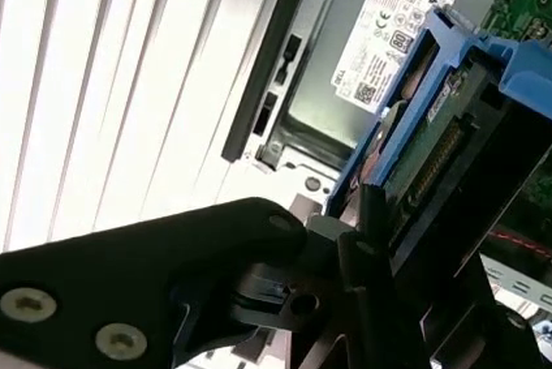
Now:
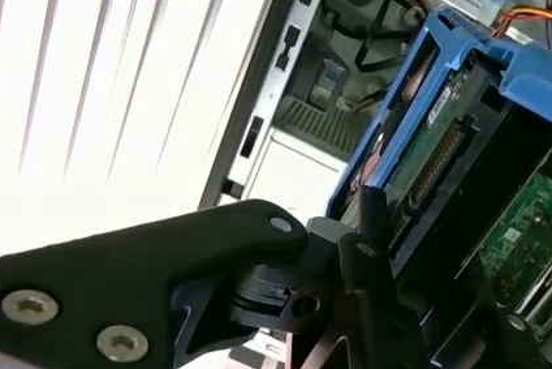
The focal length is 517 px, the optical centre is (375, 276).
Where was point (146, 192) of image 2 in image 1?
[185, 70]
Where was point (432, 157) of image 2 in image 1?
moved
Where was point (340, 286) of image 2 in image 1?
on the gripper
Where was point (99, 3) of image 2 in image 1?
out of view
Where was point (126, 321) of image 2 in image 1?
on the gripper
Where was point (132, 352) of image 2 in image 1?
on the gripper
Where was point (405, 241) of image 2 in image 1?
moved
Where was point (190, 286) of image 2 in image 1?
on the gripper
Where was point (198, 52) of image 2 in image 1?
out of view
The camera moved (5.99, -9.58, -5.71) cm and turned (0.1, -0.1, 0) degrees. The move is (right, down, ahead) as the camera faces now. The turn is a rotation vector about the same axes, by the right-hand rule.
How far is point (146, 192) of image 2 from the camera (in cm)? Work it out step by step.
Match in image 1: (185, 70)
Lens distortion: small
Corrected for the turn = (185, 70) rotated by (-0.1, 0.1, 0) degrees = (186, 71)
Parallax in y = 71 - 192 = -121 px
Pixels from centre = 71 - 276 = -205 px
Depth = (focal length * move down - pixels from centre * move ahead) / parallax = (517 * (-9.58) - (-205) * (-5.71)) / (-121) = (-4952.86 - 1170.55) / (-121) = -6123.41 / (-121) = 50.6 cm
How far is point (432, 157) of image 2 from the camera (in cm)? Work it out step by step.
Match in image 1: it moved, so can't triangulate
Depth ~ 13.5 cm
